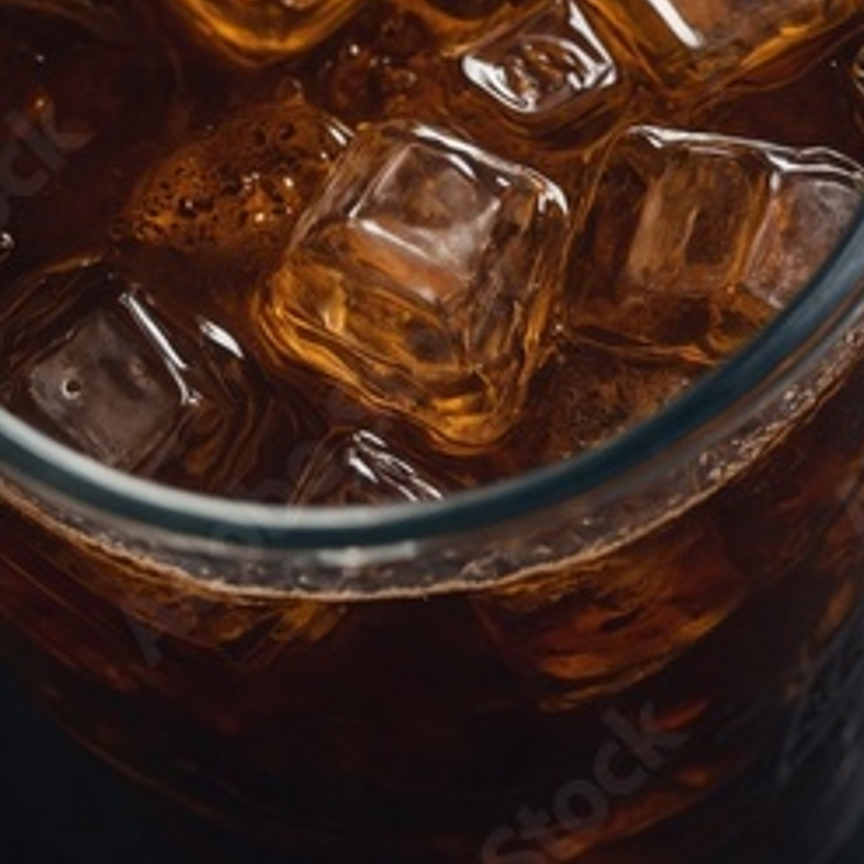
Prompt: Give an estimate of the distance between the ice cube at (425, 281) and pixel (680, 26). Measure in centimetres.
Response: 2.9

Prompt: I'd like the distance from the camera to the ice cube at (425, 281). Measure in centimetres.
Response: 31.7

Prompt: Distance of pixel (855, 278) from the lens in centimetres?
Response: 29.5

Prompt: Quick one: depth of pixel (89, 554) in centimetres?
Response: 30.7

Prompt: what is distance of pixel (708, 99) to the camera
Measure in centimetres.
Response: 32.7

